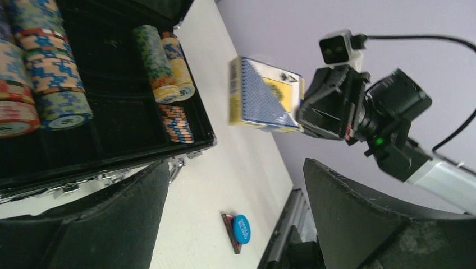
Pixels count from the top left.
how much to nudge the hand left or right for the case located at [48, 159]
left 0.151 m

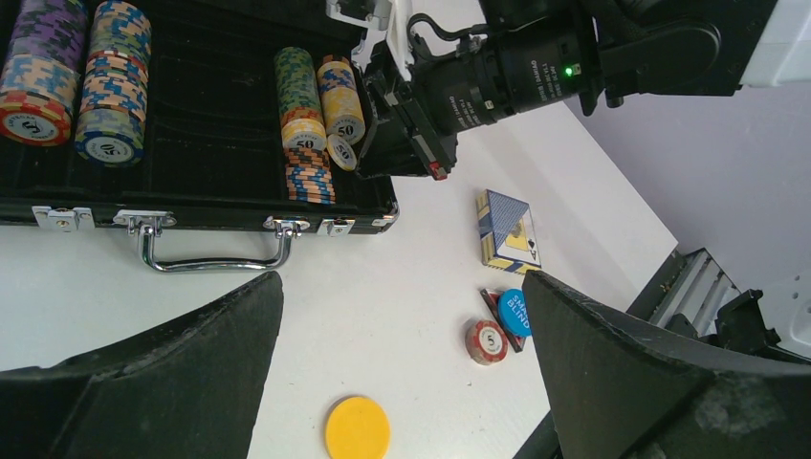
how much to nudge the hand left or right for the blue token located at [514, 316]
right 0.108 m

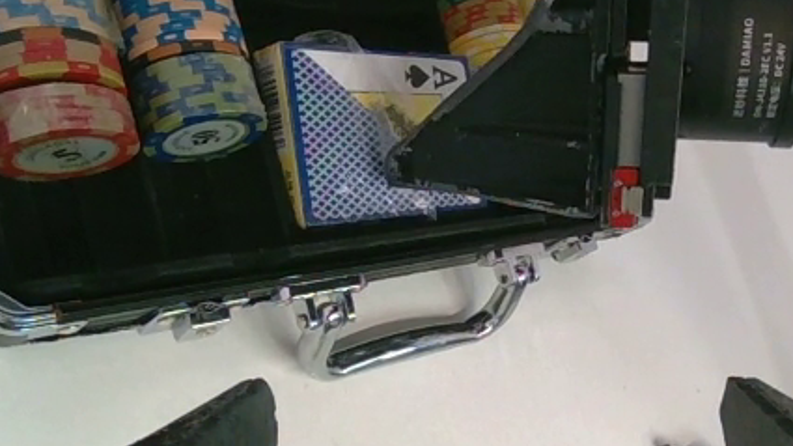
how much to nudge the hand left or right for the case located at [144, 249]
left 0.109 m

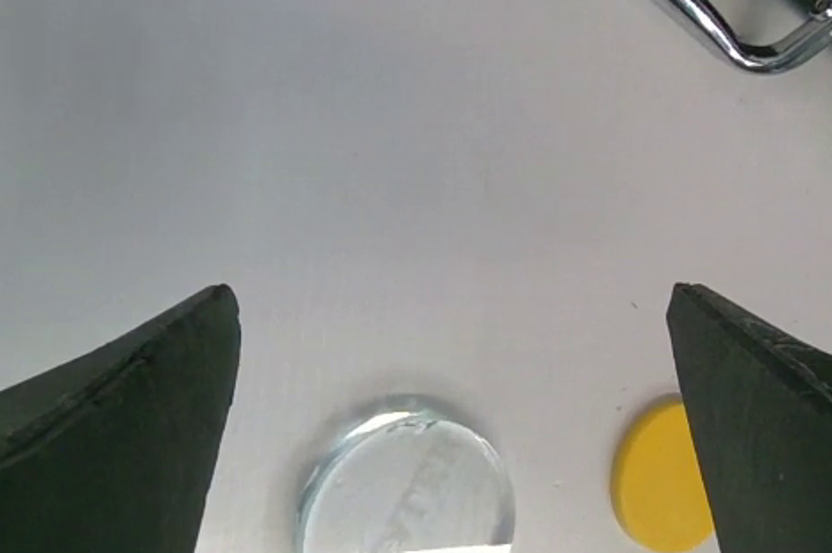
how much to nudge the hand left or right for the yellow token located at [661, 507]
right 0.067 m

